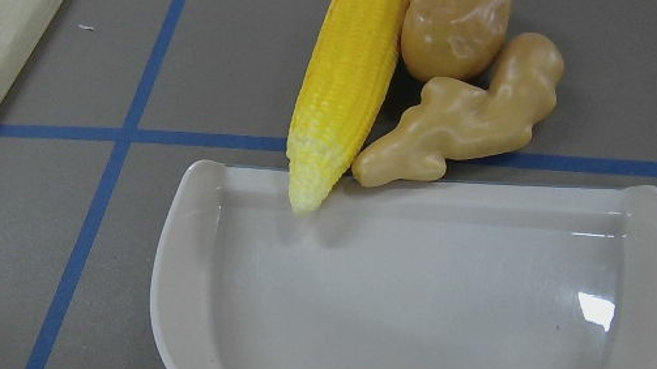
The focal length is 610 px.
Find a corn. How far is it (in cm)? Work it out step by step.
Position in the image: (354, 58)
Edges: (311, 57), (388, 84)
Size in pixels = √((388 - 311)² + (84 - 57)²) = 82 px
Physical size ≈ 4.4 cm
Distance = focal length × physical size / size in pixels = 610 × 4.4 / 82 = 32.7 cm
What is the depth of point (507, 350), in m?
0.281
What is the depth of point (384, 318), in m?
0.296
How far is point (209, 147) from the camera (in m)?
0.363
